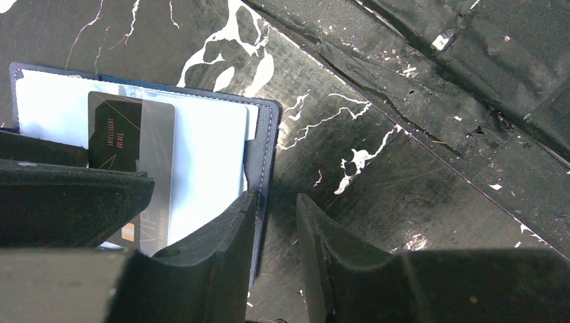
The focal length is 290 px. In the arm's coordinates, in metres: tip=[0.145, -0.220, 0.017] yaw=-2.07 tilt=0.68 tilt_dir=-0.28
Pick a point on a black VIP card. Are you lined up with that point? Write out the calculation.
Black VIP card: pixel (131, 122)
Where the gripper would land, going straight down: (276, 195)
Error right in the image ≈ -0.075 m
Error up in the image ≈ 0.038 m
Image right, in the arm's axes = (cos(yaw), sin(yaw)) = (cos(-2.07), sin(-2.07)) = (-0.479, -0.878)
Image up, in the arm's axes = (-sin(yaw), cos(yaw)) = (0.878, -0.479)
Move = error right × image right + error up × image up = -0.075 × (-0.479, -0.878) + 0.038 × (0.878, -0.479) = (0.069, 0.048) m
New position = tip + move = (0.145, -0.220) + (0.069, 0.048) = (0.214, -0.172) m
Length of the move = √(0.069² + 0.048²) = 0.084 m
Lined up (within 0.02 m)? 0.084 ≥ 0.02, so no
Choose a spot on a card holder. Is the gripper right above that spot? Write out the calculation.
Card holder: pixel (264, 109)
Where the gripper would land, going straight down: (276, 195)
Error right in the image ≈ -0.005 m
Error up in the image ≈ 0.045 m
Image right, in the arm's axes = (cos(yaw), sin(yaw)) = (cos(-2.07), sin(-2.07)) = (-0.479, -0.878)
Image up, in the arm's axes = (-sin(yaw), cos(yaw)) = (0.878, -0.479)
Move = error right × image right + error up × image up = -0.005 × (-0.479, -0.878) + 0.045 × (0.878, -0.479) = (0.042, -0.017) m
New position = tip + move = (0.145, -0.220) + (0.042, -0.017) = (0.187, -0.237) m
Length of the move = √(0.042² + (-0.017)²) = 0.045 m
Lined up (within 0.02 m)? 0.045 ≥ 0.02, so no
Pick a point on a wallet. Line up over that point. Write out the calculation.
Wallet: pixel (193, 136)
Where the gripper would land, going straight down: (276, 195)
Error right in the image ≈ -0.040 m
Error up in the image ≈ 0.032 m
Image right, in the arm's axes = (cos(yaw), sin(yaw)) = (cos(-2.07), sin(-2.07)) = (-0.479, -0.878)
Image up, in the arm's axes = (-sin(yaw), cos(yaw)) = (0.878, -0.479)
Move = error right × image right + error up × image up = -0.040 × (-0.479, -0.878) + 0.032 × (0.878, -0.479) = (0.047, 0.020) m
New position = tip + move = (0.145, -0.220) + (0.047, 0.020) = (0.192, -0.200) m
Length of the move = √(0.047² + 0.020²) = 0.051 m
Already lined up (within 0.02 m)? 0.051 ≥ 0.02, so no
